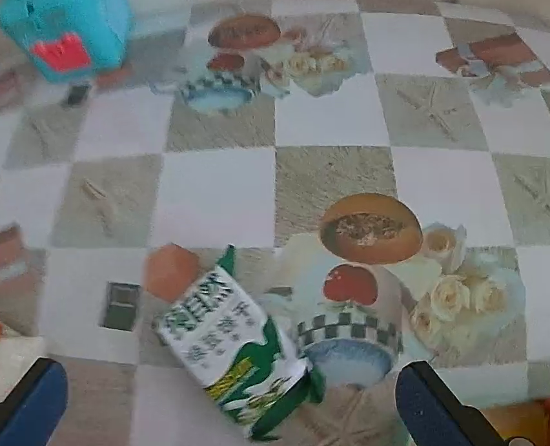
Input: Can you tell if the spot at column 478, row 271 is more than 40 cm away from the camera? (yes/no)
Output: no
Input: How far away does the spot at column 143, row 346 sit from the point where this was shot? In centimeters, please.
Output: Roughly 18.2 cm.
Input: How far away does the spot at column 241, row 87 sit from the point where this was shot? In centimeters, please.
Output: 24.8 cm or so.
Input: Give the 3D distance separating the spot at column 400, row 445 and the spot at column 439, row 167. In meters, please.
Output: It's about 0.149 m.
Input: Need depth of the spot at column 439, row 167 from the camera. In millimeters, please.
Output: I'd estimate 214 mm.
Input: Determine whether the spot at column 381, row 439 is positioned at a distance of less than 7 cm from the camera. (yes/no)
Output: no
